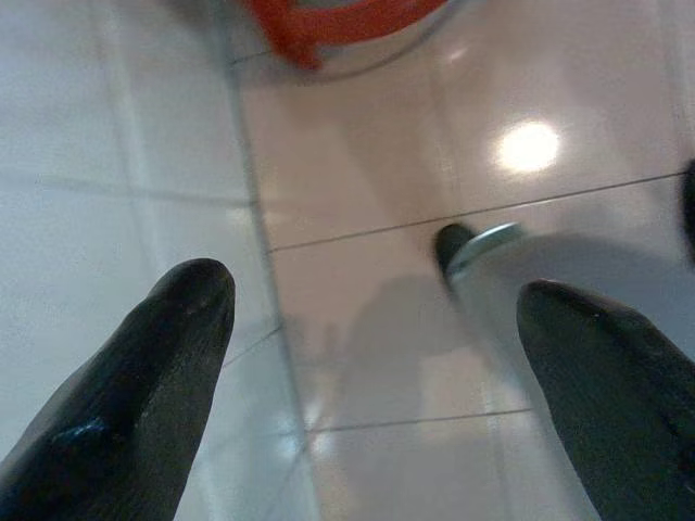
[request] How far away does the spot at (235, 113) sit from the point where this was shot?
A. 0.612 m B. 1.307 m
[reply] A
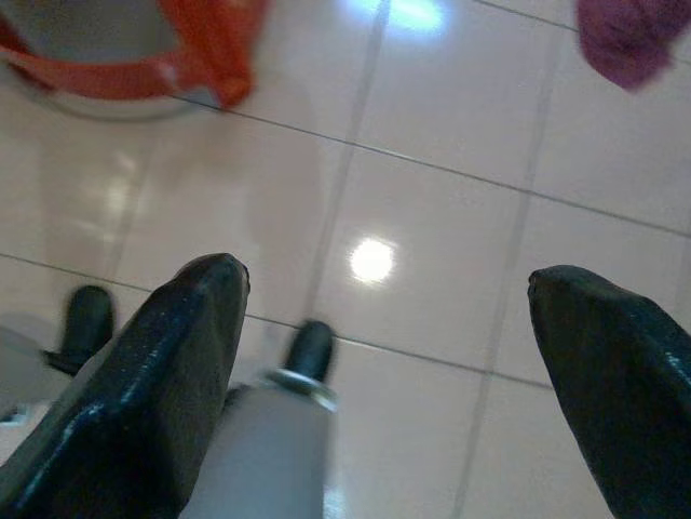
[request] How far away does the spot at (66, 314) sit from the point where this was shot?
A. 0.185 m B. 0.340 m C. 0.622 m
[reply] C
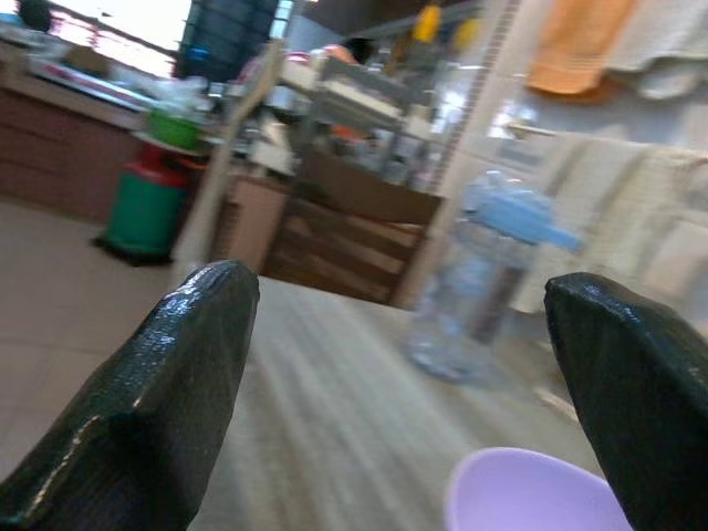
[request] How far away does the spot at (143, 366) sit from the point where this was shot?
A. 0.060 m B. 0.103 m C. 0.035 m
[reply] A
